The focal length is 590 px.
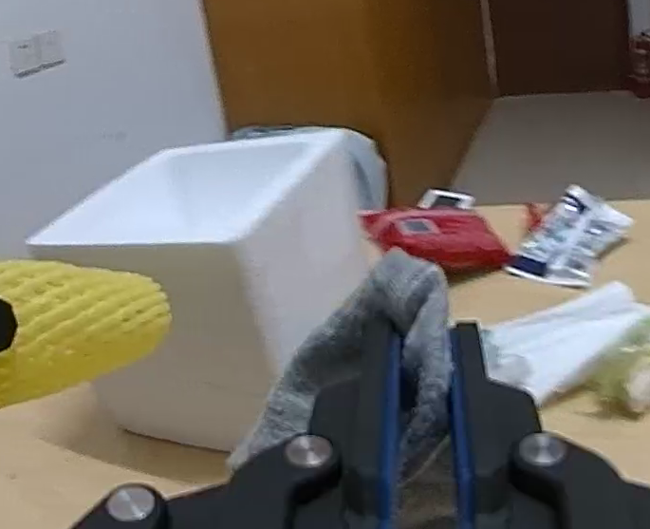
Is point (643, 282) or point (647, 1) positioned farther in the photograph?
point (647, 1)

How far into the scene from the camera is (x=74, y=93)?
54.94 inches

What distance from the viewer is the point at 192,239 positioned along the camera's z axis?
0.298 metres

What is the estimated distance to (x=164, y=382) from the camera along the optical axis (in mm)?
366

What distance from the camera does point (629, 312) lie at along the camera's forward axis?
0.402 metres

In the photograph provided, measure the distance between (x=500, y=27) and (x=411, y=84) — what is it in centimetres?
215.1

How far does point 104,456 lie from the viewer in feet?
1.316

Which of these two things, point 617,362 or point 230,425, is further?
point 230,425

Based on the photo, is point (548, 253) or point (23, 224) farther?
point (23, 224)

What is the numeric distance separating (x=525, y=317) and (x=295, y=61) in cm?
157.9

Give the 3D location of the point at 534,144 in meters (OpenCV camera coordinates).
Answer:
(1.148, -0.649, 3.005)

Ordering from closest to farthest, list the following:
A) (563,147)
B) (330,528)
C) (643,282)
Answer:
(330,528) < (643,282) < (563,147)

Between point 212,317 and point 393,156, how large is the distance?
1701 mm

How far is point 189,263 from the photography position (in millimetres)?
304

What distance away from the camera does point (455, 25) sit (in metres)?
2.842

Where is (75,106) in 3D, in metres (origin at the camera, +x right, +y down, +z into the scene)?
(-0.674, -0.389, 1.404)

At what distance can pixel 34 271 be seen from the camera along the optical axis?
197 millimetres

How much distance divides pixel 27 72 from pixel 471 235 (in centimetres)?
122.1

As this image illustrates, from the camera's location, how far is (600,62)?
11.866 feet

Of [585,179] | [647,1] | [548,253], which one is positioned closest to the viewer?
[548,253]

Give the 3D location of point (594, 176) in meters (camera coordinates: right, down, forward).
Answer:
(1.246, -0.394, 2.474)

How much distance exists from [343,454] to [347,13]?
179.3 centimetres

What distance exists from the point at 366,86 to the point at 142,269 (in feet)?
5.214
